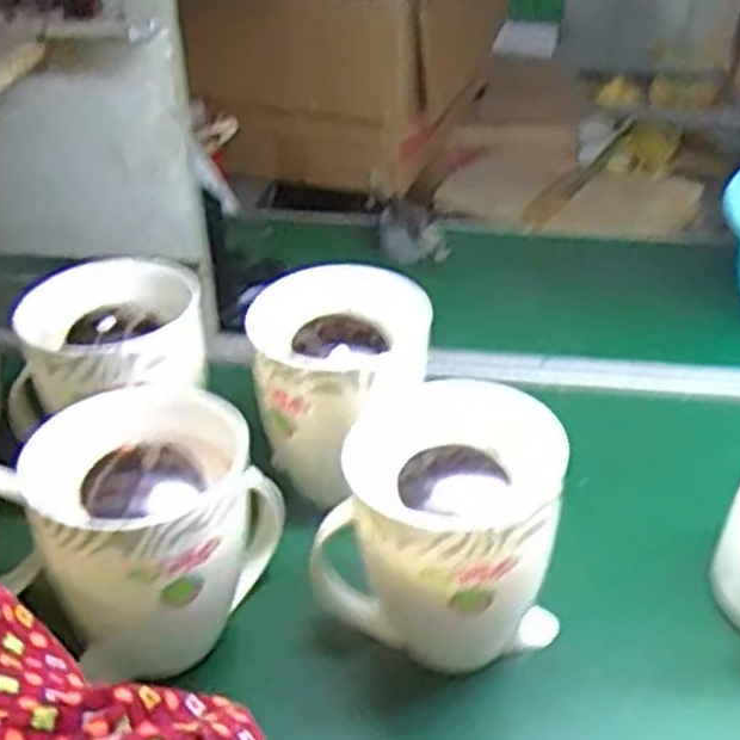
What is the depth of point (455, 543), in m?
0.594
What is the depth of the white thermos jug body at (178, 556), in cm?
63.2
